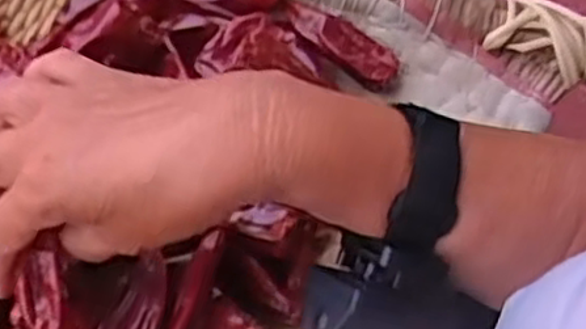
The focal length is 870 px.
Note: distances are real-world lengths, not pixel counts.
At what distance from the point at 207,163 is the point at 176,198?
0.020 m

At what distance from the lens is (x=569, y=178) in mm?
373

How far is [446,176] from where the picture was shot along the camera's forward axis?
0.352 m

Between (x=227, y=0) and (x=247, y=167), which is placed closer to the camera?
(x=247, y=167)

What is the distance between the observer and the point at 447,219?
36.0 centimetres

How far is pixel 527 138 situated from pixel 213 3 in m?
0.220

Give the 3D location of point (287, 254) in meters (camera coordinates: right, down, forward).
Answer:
(-0.003, 0.047, 0.453)

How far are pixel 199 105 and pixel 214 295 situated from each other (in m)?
0.143

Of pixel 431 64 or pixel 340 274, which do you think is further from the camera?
pixel 431 64

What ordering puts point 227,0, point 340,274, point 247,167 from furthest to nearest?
point 227,0 > point 340,274 > point 247,167

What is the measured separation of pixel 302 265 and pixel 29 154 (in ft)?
0.564

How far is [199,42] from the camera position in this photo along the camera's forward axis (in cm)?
48.8

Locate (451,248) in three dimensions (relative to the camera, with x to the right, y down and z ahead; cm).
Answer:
(6.6, 3.5, 36.4)

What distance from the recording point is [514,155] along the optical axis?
0.372 metres

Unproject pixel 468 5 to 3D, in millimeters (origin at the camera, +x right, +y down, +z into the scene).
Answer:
(110, -99, 541)

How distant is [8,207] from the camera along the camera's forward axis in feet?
1.138

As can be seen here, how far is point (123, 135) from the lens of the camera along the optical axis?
0.331 meters

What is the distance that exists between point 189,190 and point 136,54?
0.160 metres

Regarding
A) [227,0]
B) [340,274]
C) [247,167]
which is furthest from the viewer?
[227,0]

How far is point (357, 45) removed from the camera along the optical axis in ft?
1.702

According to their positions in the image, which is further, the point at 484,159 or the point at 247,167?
the point at 484,159

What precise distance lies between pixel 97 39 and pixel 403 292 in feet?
0.686

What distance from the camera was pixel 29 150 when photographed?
13.58 inches
